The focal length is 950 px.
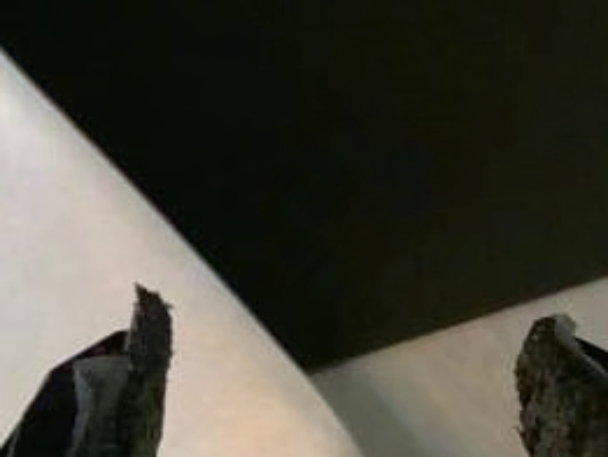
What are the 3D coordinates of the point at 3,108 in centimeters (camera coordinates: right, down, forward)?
(-10.2, -4.1, 31.7)

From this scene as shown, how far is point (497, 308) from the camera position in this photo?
2.584 feet

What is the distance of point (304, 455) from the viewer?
25.8 cm

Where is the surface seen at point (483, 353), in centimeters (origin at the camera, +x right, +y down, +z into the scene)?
(14.7, 10.3, 78.4)

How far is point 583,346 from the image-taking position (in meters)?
0.099

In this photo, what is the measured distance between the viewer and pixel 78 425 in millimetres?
84

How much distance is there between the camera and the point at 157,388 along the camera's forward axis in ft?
0.322

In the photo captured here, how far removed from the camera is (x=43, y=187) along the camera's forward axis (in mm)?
301

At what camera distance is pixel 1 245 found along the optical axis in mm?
291

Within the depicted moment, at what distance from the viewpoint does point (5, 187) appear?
30.2 centimetres

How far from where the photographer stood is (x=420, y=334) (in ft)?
2.566
